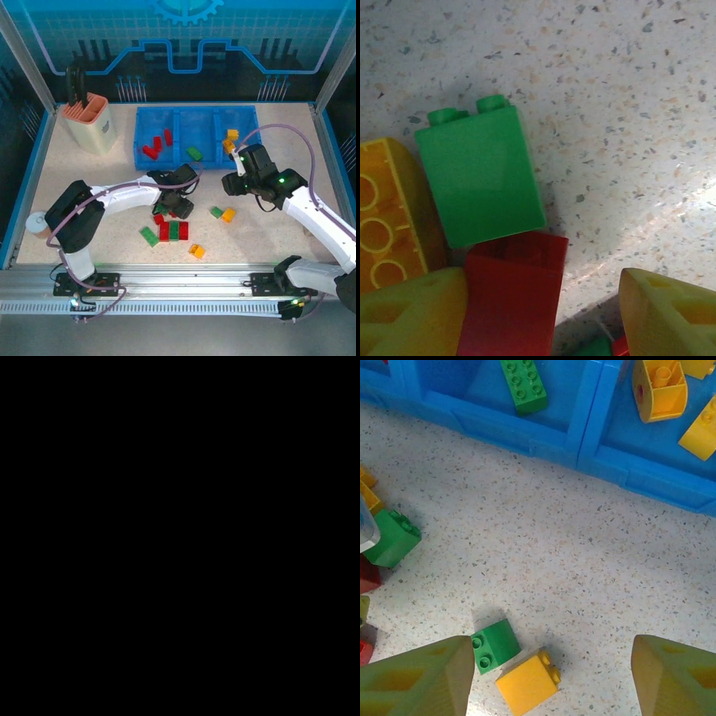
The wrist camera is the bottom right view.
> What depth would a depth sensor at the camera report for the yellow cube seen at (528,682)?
It's about 22 centimetres away.
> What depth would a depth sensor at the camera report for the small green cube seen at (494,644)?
It's about 23 centimetres away.
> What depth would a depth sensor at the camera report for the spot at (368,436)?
It's about 31 centimetres away.
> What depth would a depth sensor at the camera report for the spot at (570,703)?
It's about 24 centimetres away.
